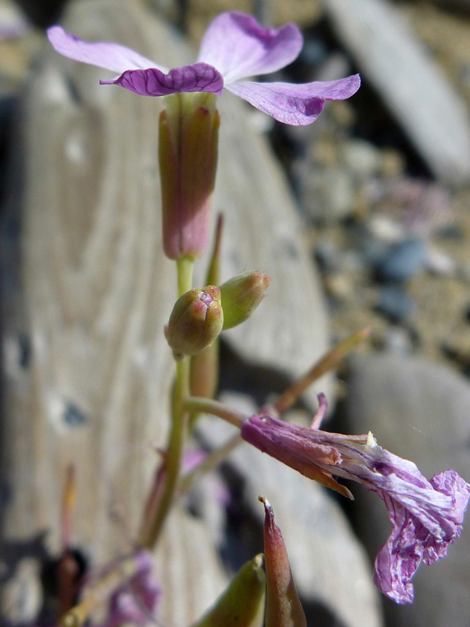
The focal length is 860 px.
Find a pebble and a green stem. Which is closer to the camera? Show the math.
Pebble: at (403, 260), depth ≈ 14.2 cm
Green stem: at (175, 422), depth ≈ 5.5 cm
Compare the depths: 5.5 < 14.2
Answer: green stem
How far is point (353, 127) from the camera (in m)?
0.176
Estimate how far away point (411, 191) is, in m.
0.162
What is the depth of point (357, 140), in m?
0.174
